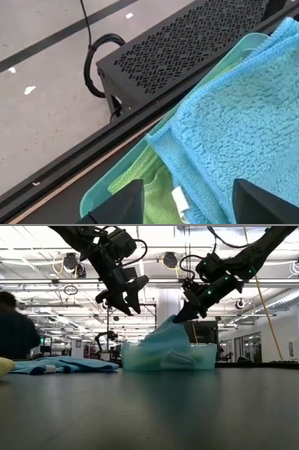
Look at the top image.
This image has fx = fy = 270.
Prompt: how far forward along the gripper's pointing direction is the lime green towel located at (163, 214) relative to the finger tips
A: 100 mm B: 316 mm C: 178 mm
Response: A

Prompt: What's the planar correction from the current tool axis to the lime green towel located at (163, 214)?
A: left: 12 mm, then up: 78 mm B: left: 12 mm, then down: 78 mm
Response: B

